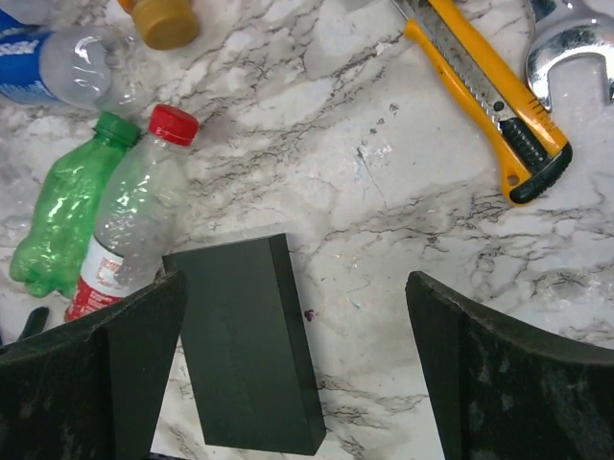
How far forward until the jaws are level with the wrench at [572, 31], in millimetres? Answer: ~119mm
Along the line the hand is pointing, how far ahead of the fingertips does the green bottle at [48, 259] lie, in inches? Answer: ~4in
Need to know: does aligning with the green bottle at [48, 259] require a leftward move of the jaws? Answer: Yes
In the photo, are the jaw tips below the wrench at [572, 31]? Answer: Yes
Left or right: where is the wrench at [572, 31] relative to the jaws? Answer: Right
